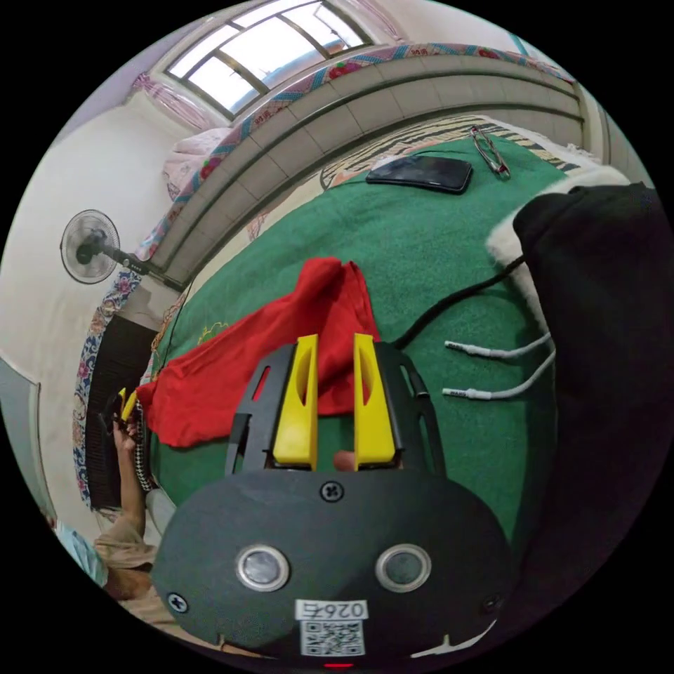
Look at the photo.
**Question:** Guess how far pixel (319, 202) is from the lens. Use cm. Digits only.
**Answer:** 39.5

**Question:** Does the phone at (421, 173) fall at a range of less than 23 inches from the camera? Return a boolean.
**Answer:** true

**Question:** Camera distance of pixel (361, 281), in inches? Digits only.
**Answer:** 10.0

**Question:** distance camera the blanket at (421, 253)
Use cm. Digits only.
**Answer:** 22.9

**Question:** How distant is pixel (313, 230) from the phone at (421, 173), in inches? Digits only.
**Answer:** 9.5

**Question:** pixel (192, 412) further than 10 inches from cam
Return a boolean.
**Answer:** true

